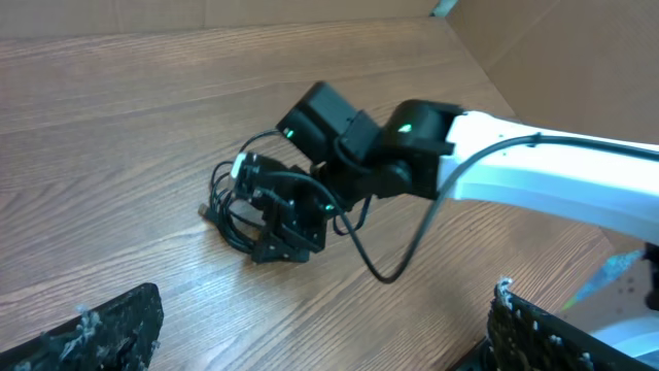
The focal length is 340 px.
(1) State how much farther from the camera the surface at (467,213) is than the surface at (251,335).
A) 124 mm B) 61 mm C) 30 mm D) 250 mm
Solution: D)
(2) Find the distance between the surface at (70,126) and the camera.
A) 479 mm B) 224 mm
Solution: A)
(3) Is the surface at (72,298) more remote from the camera than the surface at (461,282)?
A) Yes B) No
Solution: B)
(4) Which of the surface at (381,176) and the surface at (183,184) is at the front, depth-wise?
A) the surface at (381,176) B) the surface at (183,184)
Solution: A)
(5) How far does the surface at (461,282) sit from the surface at (70,126)?
A) 1450 mm B) 689 mm C) 327 mm
Solution: B)
